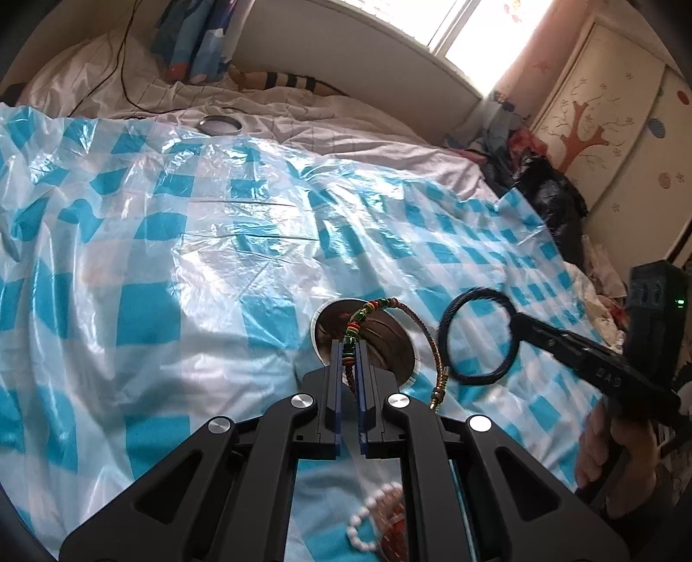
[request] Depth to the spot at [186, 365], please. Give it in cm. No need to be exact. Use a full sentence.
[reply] The depth of the spot at [186, 365] is 16cm.
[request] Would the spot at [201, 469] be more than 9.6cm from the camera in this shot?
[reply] no
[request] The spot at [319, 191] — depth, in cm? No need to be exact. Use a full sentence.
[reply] The spot at [319, 191] lies at roughly 42cm from the camera.
